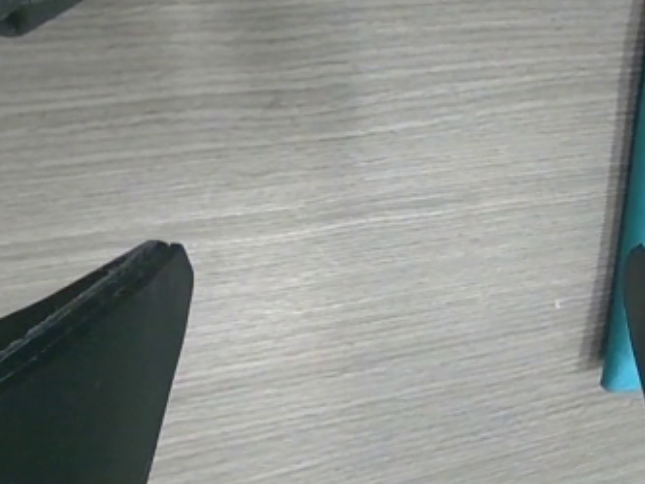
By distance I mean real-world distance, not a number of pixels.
The distance from the spot at (88, 357) to the spot at (264, 438) is 22cm.
The distance between the lens and the spot at (88, 357) is 11cm.
The straight-line distance between the spot at (456, 465) and the spot at (179, 421) is 12cm.
The spot at (179, 421) appears at a camera distance of 31cm.
The z-distance from the camera to the spot at (370, 393) is 33cm.
The distance between the lens and the spot at (264, 438) is 32cm.
